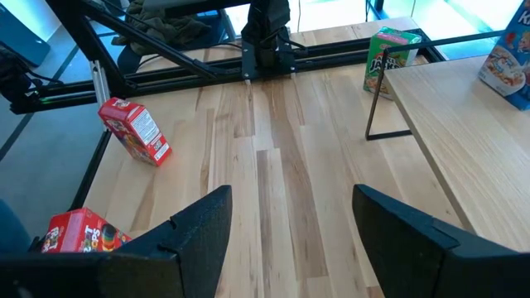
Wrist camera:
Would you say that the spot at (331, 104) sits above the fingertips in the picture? yes
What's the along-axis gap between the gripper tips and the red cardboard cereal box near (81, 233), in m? about 0.158 meters
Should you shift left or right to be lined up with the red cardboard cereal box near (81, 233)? left
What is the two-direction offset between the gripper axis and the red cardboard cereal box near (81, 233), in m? 0.229 meters to the left; 0.143 meters down
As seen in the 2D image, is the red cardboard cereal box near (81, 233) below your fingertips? yes
